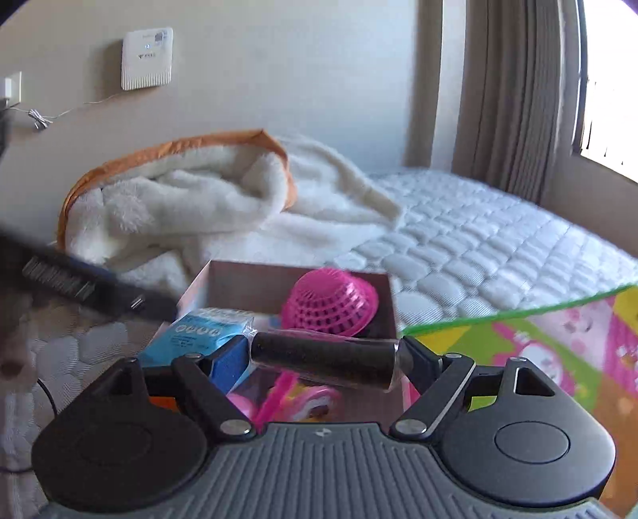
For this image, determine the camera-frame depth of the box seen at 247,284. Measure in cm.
Along the camera's viewing axis, the box seen at 247,284 is 31.1 centimeters out.

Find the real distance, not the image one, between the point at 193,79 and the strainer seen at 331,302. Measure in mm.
In the real scene, the point at 193,79 and the strainer seen at 331,302 are separated by 725 millimeters, point to point.

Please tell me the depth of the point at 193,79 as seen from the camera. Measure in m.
The point at 193,79 is at a depth of 0.608 meters.

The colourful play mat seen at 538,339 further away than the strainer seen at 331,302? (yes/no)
yes

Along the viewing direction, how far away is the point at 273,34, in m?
The camera is separated from the point at 273,34 by 0.663 meters.

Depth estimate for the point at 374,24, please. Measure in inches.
In this image, the depth of the point at 374,24 is roughly 32.6 inches.

